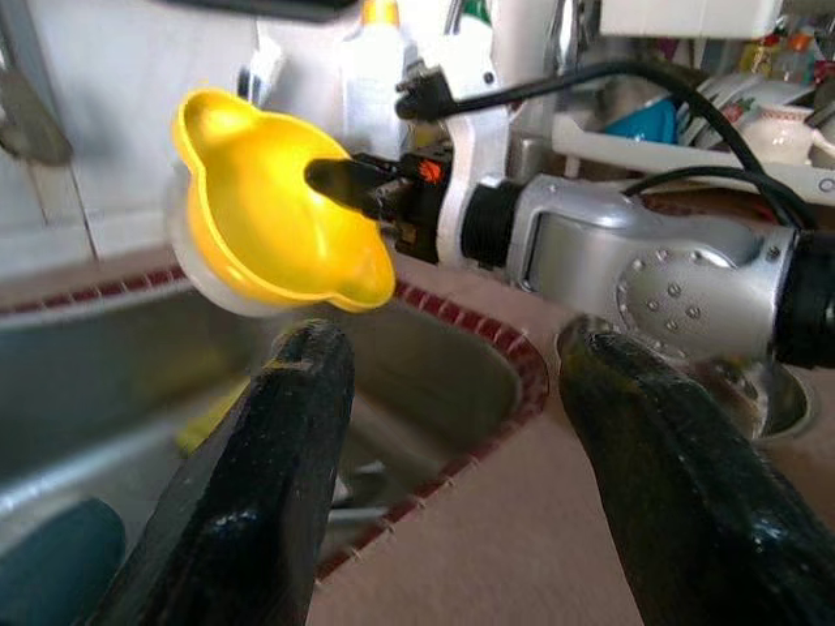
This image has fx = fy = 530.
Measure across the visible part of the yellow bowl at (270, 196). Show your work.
Actual span ≈ 12.5 cm
Edge pixels: (230, 94), (313, 301)
Span in pixels = √((313 − 230)² + (301 − 94)²) = 223 px
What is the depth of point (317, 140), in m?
0.333
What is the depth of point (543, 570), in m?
0.207
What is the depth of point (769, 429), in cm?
29.5
